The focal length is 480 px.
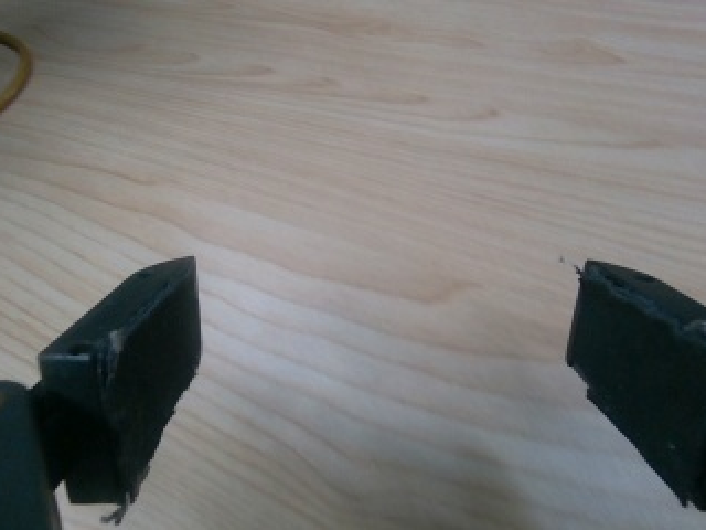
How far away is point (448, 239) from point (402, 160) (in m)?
0.05

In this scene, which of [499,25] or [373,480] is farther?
[499,25]

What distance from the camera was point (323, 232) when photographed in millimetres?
177

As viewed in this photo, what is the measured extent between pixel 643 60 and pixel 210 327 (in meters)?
0.24

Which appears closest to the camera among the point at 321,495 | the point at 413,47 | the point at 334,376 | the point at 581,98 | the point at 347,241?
the point at 321,495

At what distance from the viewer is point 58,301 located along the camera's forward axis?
164 millimetres

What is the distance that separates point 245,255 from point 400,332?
6.3cm

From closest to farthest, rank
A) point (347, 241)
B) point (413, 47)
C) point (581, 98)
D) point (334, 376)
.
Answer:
point (334, 376), point (347, 241), point (581, 98), point (413, 47)

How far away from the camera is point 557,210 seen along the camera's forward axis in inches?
6.98

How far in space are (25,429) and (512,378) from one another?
0.12 meters

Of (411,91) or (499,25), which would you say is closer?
(411,91)

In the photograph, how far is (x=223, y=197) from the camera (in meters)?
0.19

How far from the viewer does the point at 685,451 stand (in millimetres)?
71

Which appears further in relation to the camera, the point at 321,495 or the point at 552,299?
the point at 552,299

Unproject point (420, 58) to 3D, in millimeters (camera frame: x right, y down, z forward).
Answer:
(35, -108, 251)

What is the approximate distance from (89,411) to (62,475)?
0.01m

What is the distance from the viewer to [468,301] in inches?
6.11

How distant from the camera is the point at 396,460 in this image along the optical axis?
0.12m

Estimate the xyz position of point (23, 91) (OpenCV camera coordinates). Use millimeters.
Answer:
(-183, -96, 257)

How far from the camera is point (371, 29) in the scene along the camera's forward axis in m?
0.28

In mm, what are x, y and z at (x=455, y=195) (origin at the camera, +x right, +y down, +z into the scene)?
(39, -27, 185)

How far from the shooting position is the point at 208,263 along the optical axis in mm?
171
